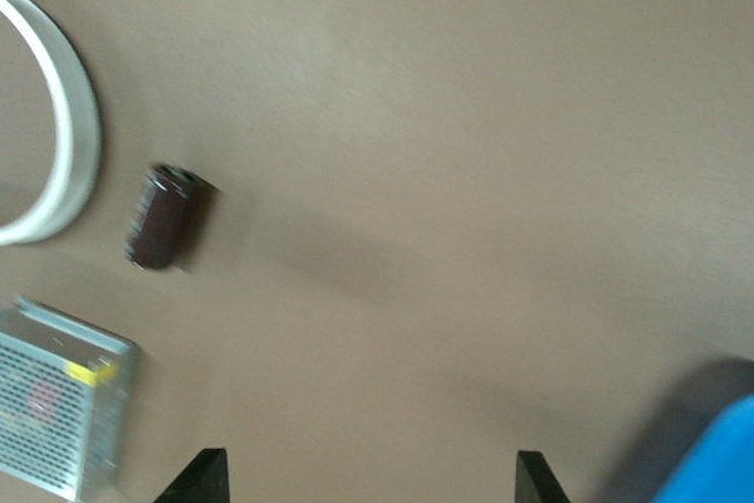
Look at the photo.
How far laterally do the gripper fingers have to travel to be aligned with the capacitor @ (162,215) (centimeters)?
left 13.3 cm
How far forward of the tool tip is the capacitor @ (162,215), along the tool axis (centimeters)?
approximately 13.4 cm
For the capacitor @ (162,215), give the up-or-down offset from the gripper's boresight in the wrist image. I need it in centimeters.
up 9.7 cm
